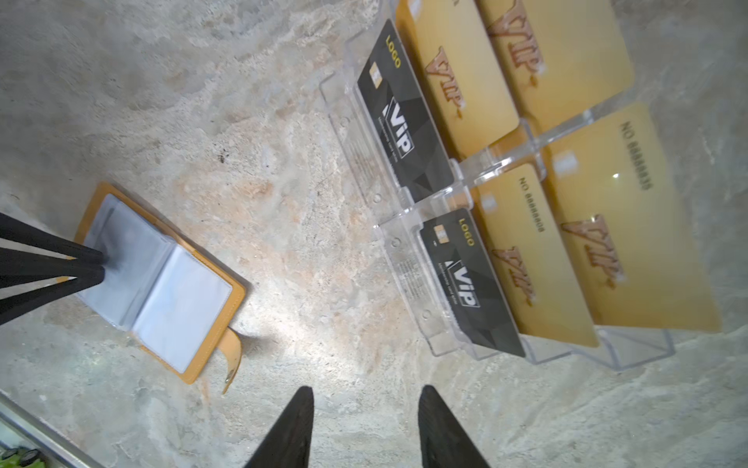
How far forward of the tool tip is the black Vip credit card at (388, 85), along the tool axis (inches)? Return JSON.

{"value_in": 5}

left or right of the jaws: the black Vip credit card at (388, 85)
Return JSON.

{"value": "right"}

